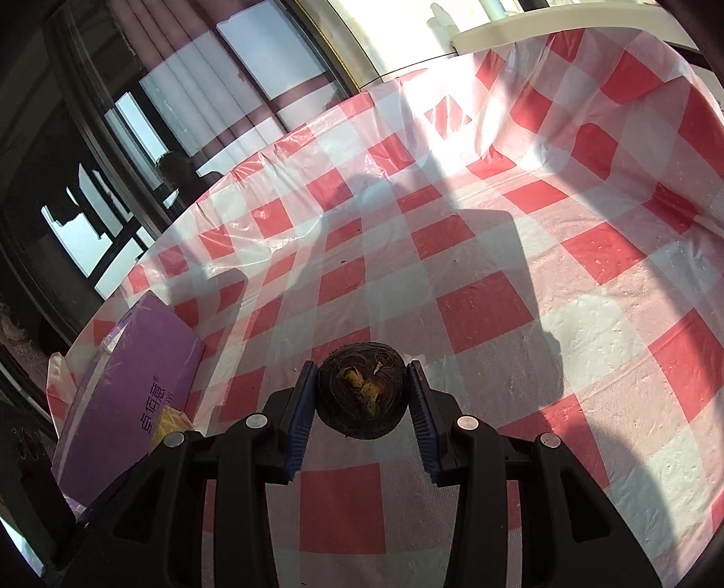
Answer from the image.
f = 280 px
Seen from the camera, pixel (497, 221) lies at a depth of 239 mm.
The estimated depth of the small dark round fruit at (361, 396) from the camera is 99 mm.
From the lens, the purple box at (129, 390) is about 207 mm away.
